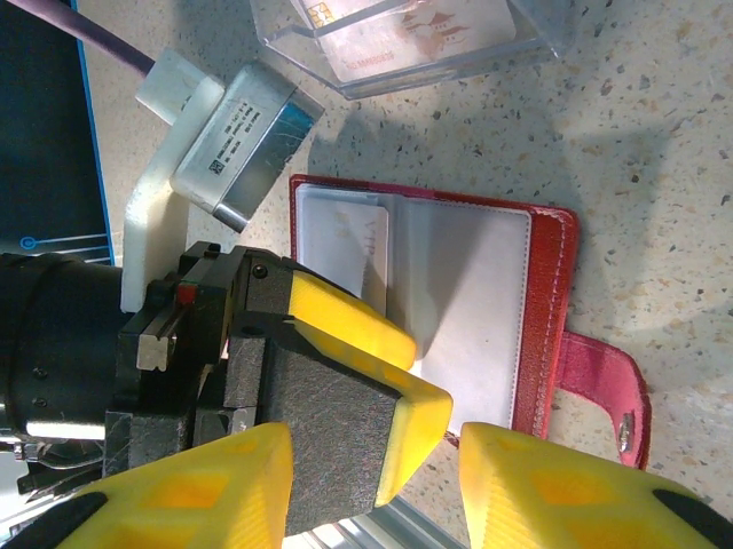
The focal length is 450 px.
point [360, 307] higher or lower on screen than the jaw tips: higher
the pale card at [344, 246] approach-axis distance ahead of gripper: 13 centimetres
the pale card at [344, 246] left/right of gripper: left
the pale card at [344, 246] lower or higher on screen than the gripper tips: higher
